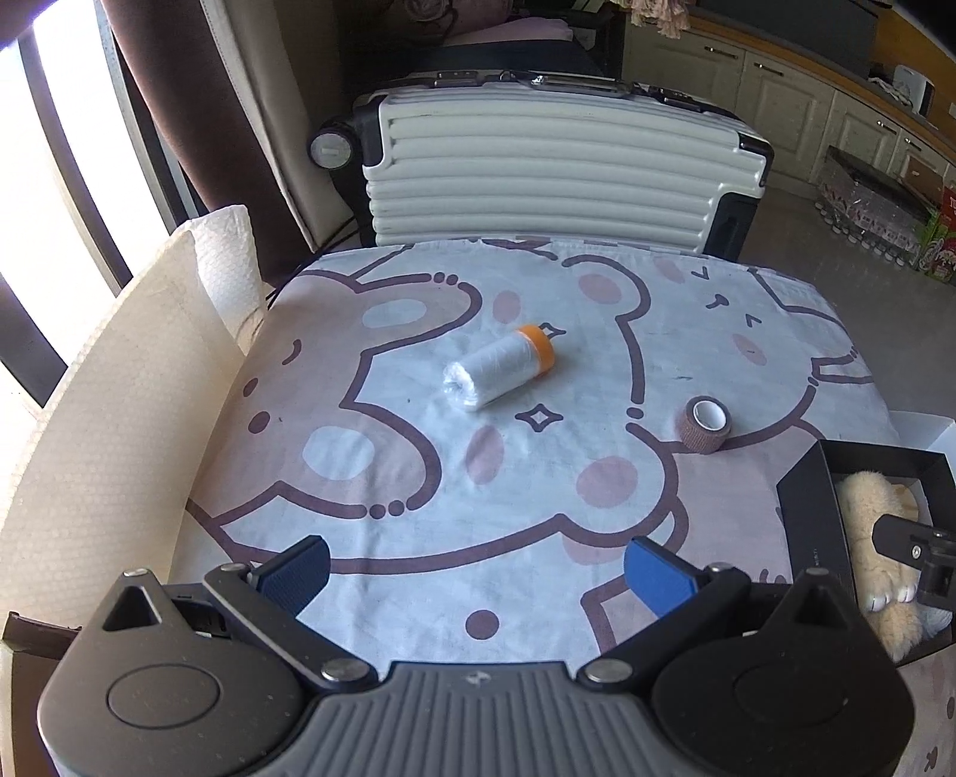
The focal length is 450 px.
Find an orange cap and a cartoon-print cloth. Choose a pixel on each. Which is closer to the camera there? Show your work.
Orange cap: at (545, 352), depth: about 35.9 cm
Cartoon-print cloth: at (476, 535), depth: about 30.7 cm
Depths: 30.7 < 35.9
Answer: cartoon-print cloth
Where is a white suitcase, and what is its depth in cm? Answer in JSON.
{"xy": [502, 155], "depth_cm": 41.1}
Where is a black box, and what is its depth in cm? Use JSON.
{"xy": [811, 516], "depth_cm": 25.7}
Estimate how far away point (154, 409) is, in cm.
30.6
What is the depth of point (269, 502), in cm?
33.2
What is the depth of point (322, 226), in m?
0.500
